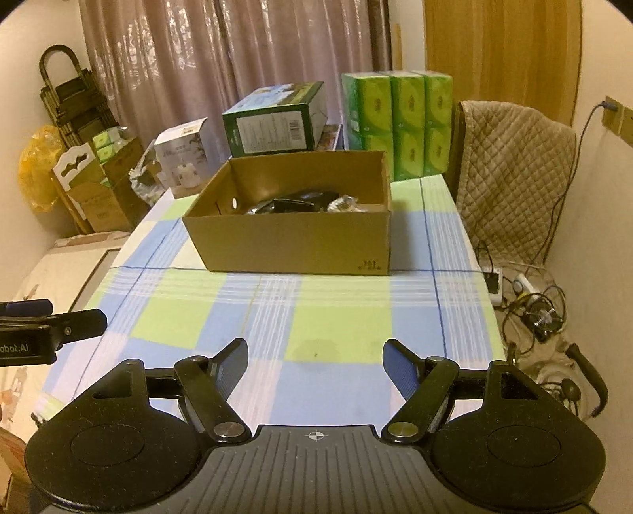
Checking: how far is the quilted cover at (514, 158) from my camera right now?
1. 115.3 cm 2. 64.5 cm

2.

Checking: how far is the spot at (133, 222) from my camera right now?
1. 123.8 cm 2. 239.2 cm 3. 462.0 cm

1.

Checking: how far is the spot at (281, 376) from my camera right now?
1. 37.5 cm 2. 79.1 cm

1.

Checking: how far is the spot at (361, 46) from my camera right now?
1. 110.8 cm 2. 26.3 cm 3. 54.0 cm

1.

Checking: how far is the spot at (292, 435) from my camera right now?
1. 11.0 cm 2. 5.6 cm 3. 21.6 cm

2.

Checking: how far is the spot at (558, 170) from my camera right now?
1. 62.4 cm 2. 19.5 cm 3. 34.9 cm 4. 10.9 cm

1.

